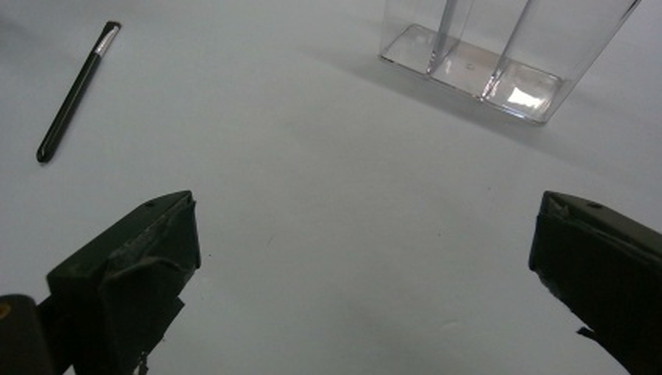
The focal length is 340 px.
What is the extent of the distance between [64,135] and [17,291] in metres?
0.10

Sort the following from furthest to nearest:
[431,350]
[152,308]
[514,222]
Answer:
1. [514,222]
2. [431,350]
3. [152,308]

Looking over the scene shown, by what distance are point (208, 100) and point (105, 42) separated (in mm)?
119

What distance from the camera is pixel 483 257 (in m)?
0.17

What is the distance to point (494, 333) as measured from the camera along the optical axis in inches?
6.05

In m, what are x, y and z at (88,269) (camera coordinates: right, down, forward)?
(-0.040, 0.014, 0.056)

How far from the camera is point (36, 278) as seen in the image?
166 millimetres

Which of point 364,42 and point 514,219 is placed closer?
point 514,219

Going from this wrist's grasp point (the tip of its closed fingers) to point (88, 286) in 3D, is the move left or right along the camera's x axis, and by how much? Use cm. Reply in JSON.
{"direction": "left", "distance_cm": 4.8}

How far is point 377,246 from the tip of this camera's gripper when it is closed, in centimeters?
6.9

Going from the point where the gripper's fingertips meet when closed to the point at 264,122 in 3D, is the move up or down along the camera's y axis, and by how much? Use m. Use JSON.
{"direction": "up", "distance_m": 0.049}

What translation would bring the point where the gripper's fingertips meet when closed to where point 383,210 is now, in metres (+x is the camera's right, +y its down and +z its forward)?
(0.020, 0.006, 0.075)

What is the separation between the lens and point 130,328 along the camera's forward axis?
2.44 inches

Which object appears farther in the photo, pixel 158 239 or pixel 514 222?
pixel 514 222

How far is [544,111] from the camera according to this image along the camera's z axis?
0.711 ft

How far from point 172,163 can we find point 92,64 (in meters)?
0.12

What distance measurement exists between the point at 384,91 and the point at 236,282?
0.16 meters

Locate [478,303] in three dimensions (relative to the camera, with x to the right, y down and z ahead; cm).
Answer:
(7.0, 5.6, 16.1)

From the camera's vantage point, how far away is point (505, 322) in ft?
0.51

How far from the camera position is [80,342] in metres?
0.06

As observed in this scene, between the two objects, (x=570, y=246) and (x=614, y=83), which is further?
(x=614, y=83)

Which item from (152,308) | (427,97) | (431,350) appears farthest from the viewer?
(427,97)

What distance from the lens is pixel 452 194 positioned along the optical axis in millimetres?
193

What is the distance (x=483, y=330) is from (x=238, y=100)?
0.653 ft

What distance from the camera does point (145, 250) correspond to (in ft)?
0.22

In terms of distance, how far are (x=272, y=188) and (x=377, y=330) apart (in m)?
0.09

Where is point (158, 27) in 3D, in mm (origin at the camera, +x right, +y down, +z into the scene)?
(-145, -135, 285)
